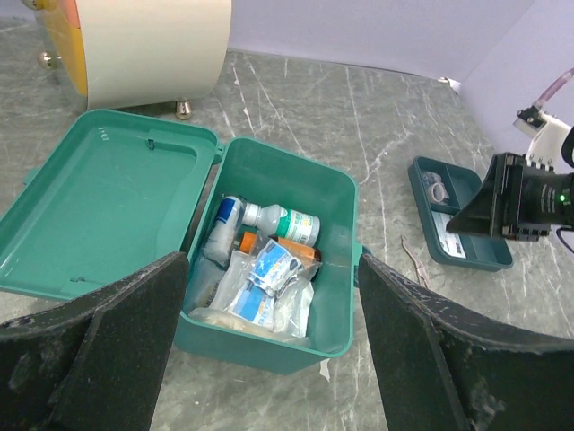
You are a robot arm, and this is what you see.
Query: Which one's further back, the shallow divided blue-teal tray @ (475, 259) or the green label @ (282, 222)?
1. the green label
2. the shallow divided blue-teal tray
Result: 2
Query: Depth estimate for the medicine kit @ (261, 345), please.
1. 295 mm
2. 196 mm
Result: 1
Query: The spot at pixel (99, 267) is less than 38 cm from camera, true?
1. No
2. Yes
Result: 2
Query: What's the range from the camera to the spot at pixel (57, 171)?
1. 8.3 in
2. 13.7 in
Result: 2
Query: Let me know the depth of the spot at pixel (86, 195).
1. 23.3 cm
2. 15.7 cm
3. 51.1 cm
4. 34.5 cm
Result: 4
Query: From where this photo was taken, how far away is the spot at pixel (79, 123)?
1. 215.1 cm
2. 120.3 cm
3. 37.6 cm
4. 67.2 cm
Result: 3
